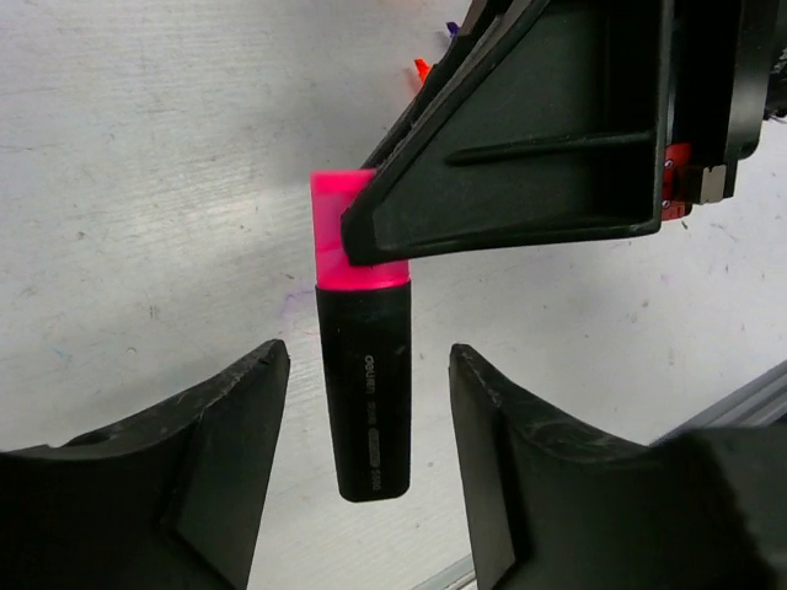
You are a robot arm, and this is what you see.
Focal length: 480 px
| the pink cap @ x=328, y=236 distance (gripper tips) | 40 millimeters |
| claw tip to the stubby black marker @ x=365, y=393 distance | 12 millimeters |
